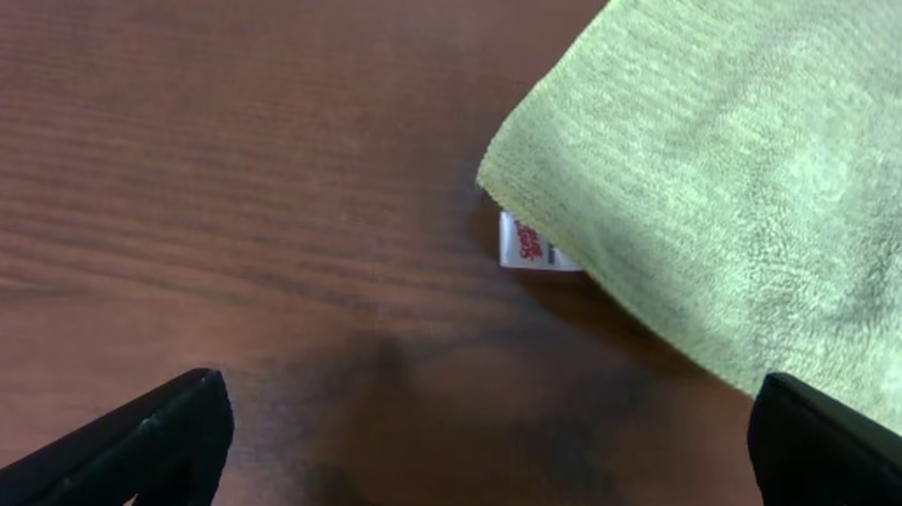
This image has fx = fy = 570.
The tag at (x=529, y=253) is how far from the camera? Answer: The tag at (x=529, y=253) appears at a camera distance of 202 mm.
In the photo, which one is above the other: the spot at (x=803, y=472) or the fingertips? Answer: The fingertips appear above the spot at (x=803, y=472) in the photo.
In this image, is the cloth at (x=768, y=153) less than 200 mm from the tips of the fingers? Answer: yes
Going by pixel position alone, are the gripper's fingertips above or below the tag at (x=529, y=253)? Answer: The gripper's fingertips appear below the tag at (x=529, y=253) in the frame.
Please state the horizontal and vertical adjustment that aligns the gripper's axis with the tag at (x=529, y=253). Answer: In the gripper's frame, pointing the fingers straight at the tag at (x=529, y=253) calls for a shift of 16 mm to the right and 33 mm down.
